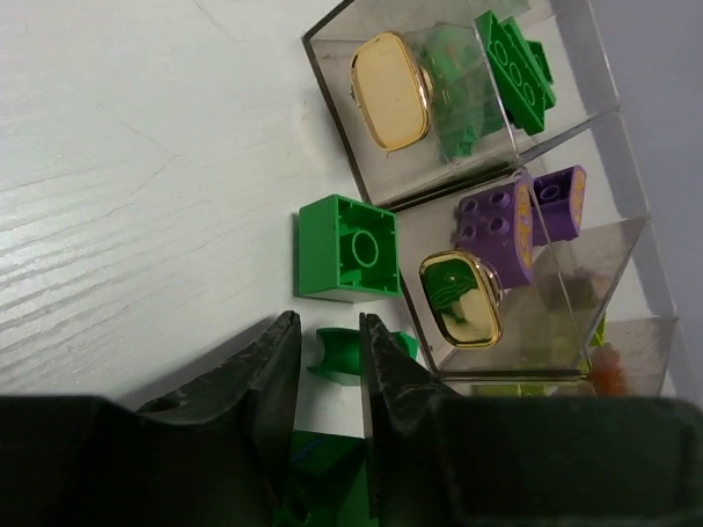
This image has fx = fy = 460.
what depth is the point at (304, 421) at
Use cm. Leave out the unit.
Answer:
15.1
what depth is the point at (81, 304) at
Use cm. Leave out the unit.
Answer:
11.0
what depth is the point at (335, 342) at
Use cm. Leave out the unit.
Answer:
15.7
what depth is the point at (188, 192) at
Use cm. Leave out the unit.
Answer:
13.6
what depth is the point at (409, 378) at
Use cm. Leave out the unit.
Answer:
9.4
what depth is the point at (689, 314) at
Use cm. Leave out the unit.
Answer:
55.4
